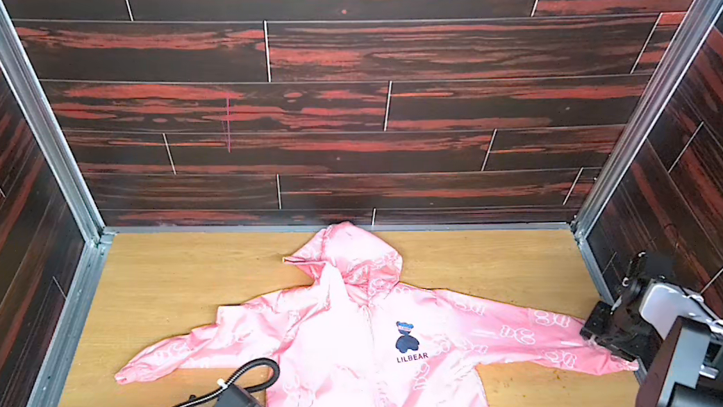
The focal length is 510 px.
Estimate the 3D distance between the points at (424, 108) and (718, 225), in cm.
53.3
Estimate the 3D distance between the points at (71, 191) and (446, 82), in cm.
83.2
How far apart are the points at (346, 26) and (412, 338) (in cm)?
58.8
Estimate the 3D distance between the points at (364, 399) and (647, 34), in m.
0.822
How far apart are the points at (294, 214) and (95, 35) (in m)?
0.554
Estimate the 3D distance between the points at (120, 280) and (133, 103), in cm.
39.5
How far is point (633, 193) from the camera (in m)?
1.074
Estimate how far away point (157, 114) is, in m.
1.002
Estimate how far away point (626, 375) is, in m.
0.979
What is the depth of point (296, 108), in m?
0.992
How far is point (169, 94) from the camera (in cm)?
96.9
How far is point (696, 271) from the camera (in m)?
0.886
